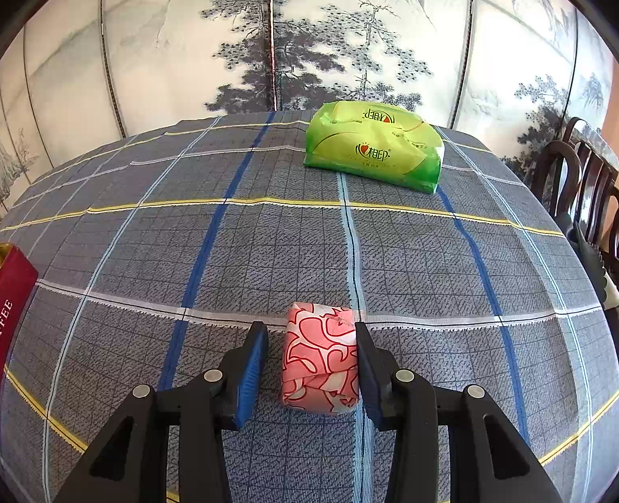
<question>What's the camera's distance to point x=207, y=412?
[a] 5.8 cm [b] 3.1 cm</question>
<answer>[a] 5.8 cm</answer>
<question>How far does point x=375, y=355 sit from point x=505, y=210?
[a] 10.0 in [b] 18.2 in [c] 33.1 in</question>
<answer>[a] 10.0 in</answer>
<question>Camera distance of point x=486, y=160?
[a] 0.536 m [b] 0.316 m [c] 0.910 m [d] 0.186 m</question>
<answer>[b] 0.316 m</answer>
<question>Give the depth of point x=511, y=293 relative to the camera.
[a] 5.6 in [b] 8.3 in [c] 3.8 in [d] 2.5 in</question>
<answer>[a] 5.6 in</answer>
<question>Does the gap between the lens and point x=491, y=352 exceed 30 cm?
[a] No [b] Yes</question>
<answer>[a] No</answer>
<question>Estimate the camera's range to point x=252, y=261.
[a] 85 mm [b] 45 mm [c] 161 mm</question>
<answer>[c] 161 mm</answer>
